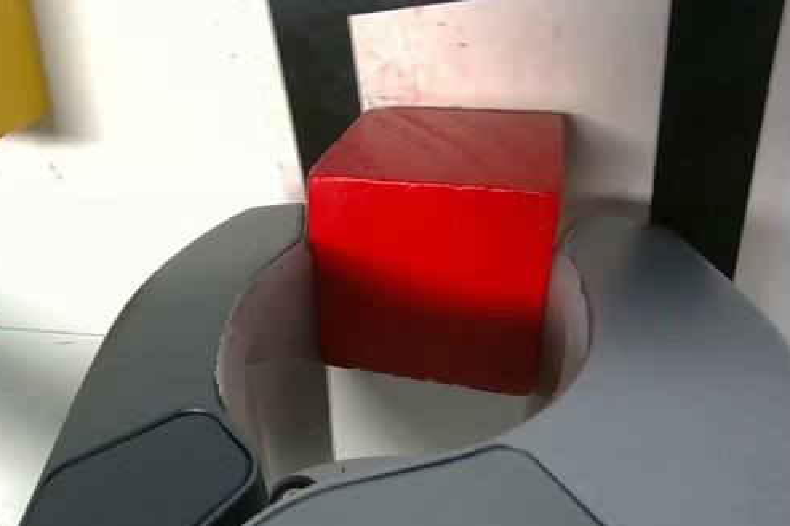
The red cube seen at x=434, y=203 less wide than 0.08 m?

Yes

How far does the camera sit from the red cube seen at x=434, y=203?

I'd estimate 10.0 cm.

